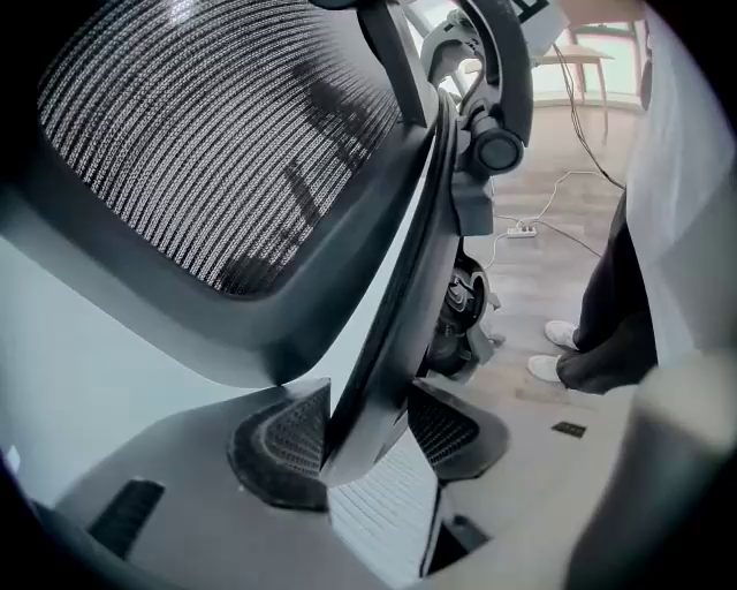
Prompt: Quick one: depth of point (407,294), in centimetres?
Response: ~9.4 centimetres

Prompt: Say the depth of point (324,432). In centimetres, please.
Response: ~8.0 centimetres

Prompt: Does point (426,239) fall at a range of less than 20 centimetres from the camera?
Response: yes

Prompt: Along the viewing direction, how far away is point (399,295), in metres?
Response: ~0.094 metres

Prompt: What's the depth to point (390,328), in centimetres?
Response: ~9.0 centimetres

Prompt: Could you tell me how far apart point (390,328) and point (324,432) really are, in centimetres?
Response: ~7.0 centimetres

